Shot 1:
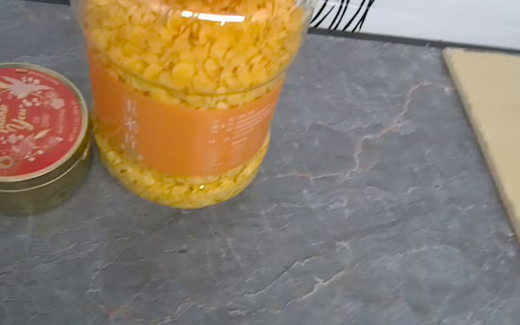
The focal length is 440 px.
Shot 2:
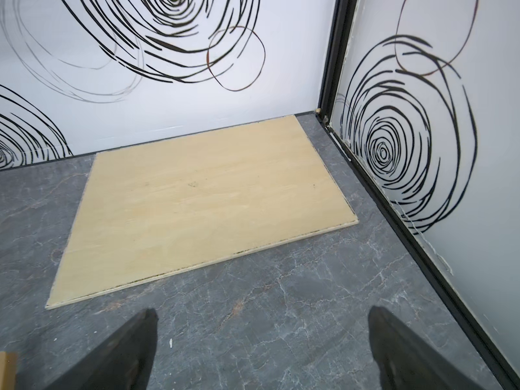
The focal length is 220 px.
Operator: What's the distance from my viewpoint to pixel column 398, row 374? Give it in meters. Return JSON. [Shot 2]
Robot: {"result_m": 0.078}
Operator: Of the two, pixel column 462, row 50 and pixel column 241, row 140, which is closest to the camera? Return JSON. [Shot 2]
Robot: {"result": "pixel column 462, row 50"}
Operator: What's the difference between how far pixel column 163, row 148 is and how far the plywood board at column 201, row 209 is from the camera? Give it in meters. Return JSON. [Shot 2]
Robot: {"result_m": 0.099}
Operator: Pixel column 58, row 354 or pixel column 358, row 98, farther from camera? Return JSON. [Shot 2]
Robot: {"result": "pixel column 358, row 98"}
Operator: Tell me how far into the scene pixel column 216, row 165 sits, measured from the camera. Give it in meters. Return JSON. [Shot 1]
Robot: {"result_m": 0.297}
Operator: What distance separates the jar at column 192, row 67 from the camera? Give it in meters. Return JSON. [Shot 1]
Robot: {"result_m": 0.239}
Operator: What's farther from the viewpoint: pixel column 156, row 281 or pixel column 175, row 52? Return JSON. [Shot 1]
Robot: {"result": "pixel column 156, row 281"}
